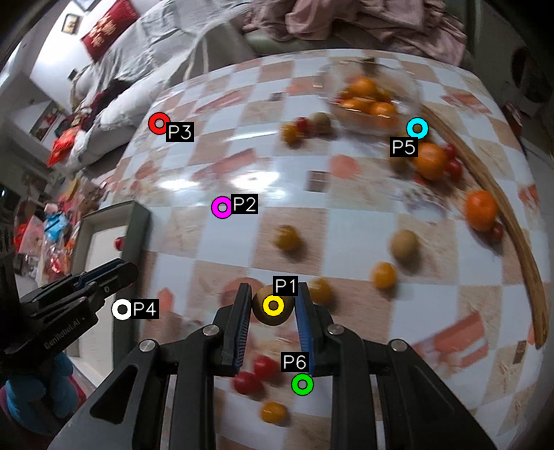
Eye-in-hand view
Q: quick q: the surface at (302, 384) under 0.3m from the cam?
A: yes
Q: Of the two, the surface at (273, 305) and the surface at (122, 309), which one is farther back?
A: the surface at (122, 309)
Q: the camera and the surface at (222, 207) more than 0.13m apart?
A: yes
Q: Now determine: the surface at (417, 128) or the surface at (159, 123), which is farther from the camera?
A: the surface at (159, 123)
